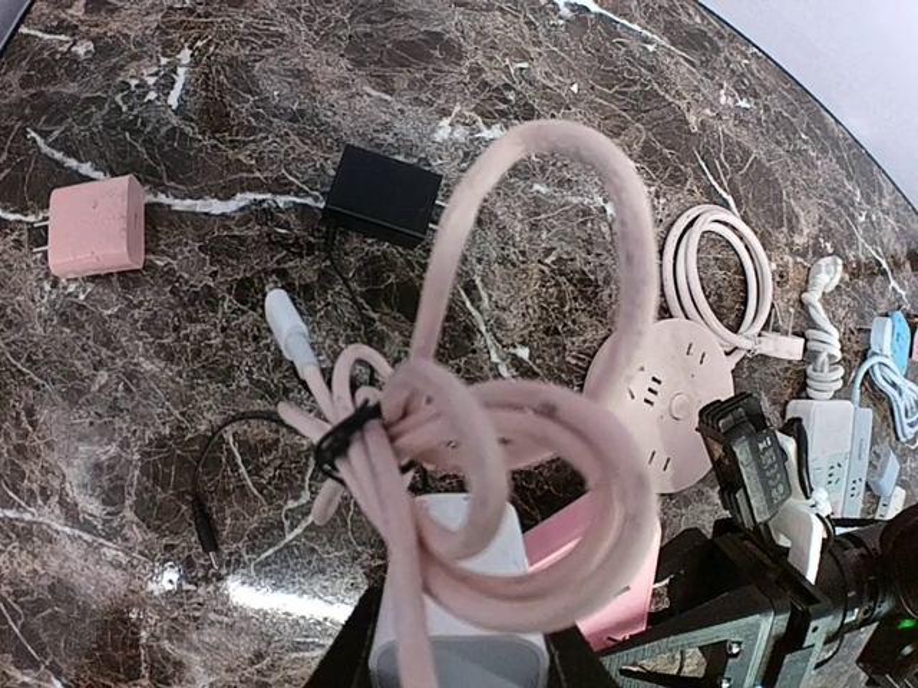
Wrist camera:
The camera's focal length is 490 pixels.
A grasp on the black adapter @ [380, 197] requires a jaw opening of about 4.7 centimetres.
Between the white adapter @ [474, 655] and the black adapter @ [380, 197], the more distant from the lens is the black adapter.
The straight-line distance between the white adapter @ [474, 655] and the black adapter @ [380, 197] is 19.0 centimetres.
